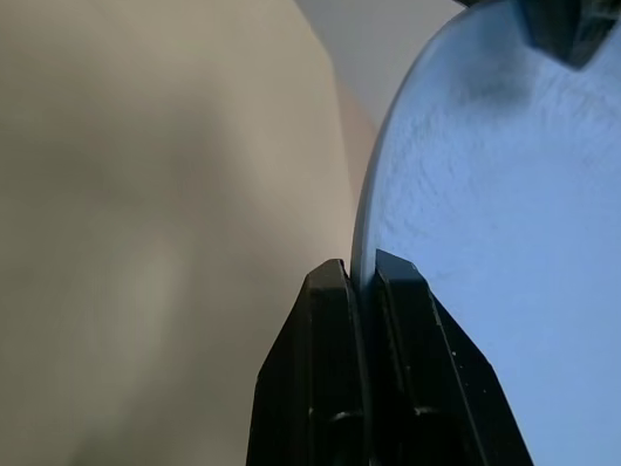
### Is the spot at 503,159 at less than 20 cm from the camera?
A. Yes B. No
A

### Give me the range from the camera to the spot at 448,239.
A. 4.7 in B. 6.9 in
A

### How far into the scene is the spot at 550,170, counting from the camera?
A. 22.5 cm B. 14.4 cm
B

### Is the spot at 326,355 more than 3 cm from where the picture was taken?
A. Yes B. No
A

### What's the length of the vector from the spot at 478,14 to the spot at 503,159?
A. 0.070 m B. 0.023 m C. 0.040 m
C

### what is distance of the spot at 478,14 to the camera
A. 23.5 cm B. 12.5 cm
B

